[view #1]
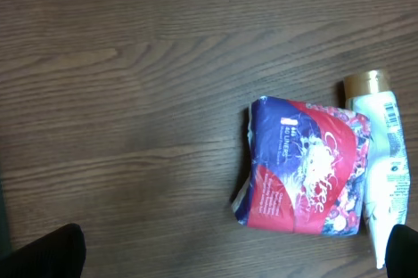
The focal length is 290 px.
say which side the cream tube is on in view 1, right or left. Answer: right
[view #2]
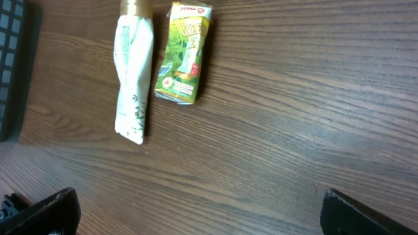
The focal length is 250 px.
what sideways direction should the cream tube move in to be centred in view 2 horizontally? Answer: right
